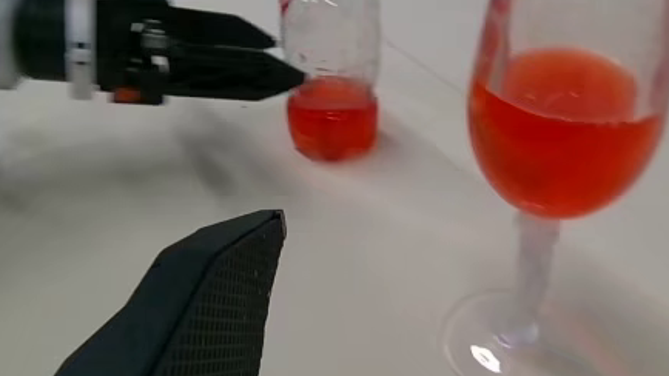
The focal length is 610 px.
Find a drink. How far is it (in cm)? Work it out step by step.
Position in the image: (561, 141)
Endpoints: (470, 133), (660, 133)
Apparent size = 660 - 470 = 190 px
Physical size ≈ 6.0 cm
Distance = focal length × physical size / apparent size = 610 × 6.0 / 190 = 19.3 cm
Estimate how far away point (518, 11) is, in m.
0.18
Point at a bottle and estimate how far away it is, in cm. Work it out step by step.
Position in the image: (332, 20)
Endpoints: (282, 34), (379, 30)
Apparent size = √((379 - 282)² + (34 - 30)²) = 97 px
Physical size ≈ 5.7 cm
Distance = focal length × physical size / apparent size = 610 × 5.7 / 97 = 35.8 cm
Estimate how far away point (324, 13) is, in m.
0.34
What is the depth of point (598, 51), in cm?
17.2
